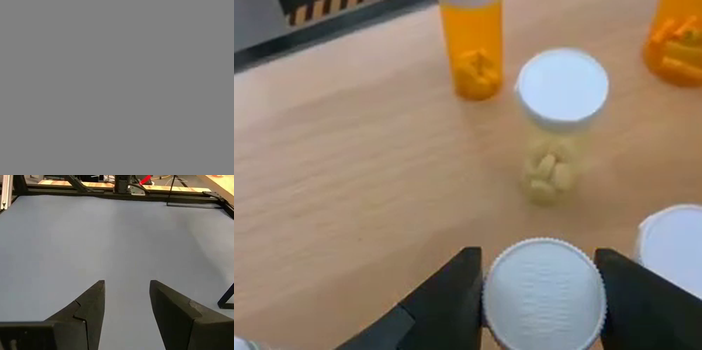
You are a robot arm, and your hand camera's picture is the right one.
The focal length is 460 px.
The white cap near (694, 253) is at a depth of 10.4 centimeters.
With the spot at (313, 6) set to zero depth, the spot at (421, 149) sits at -141.9 centimeters.
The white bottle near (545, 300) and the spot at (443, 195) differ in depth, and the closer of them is the white bottle near (545, 300).
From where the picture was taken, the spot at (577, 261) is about 9.4 centimeters away.
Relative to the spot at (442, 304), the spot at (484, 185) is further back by 11.0 centimeters.
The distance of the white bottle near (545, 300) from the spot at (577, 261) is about 1.1 centimeters.
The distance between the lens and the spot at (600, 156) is 18.7 centimeters.
